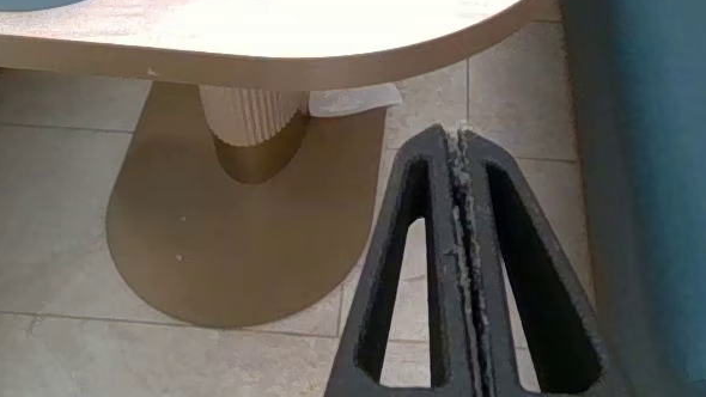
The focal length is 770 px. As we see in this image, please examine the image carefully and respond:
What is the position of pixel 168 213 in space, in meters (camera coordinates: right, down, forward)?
(-0.268, 0.021, 1.125)

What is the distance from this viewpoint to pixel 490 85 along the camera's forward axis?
131.0 centimetres

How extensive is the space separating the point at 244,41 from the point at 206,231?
812 millimetres

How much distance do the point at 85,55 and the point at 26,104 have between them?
3.339ft

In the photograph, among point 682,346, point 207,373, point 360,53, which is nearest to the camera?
point 360,53

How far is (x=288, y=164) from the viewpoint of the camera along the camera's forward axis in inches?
46.03

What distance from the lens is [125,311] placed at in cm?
104.3

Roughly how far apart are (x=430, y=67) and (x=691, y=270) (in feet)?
1.25

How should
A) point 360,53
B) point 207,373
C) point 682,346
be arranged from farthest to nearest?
point 207,373
point 682,346
point 360,53

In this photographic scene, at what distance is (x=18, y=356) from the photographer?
3.303ft

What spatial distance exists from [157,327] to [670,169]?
677 millimetres

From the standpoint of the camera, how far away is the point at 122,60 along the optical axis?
324 mm

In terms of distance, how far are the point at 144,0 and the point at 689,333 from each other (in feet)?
1.55

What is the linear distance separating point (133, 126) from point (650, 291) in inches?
33.63

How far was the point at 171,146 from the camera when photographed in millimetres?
1194

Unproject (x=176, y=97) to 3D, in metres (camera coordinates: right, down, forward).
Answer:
(-0.286, -0.164, 1.254)

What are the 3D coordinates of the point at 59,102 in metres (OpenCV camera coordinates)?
(-0.474, -0.156, 1.252)

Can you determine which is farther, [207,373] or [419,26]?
[207,373]

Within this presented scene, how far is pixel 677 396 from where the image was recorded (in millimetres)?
600

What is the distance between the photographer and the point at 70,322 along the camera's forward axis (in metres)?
1.03

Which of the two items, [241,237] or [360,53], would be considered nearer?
[360,53]

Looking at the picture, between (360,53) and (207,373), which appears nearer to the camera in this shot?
(360,53)

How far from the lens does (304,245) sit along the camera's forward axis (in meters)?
1.09
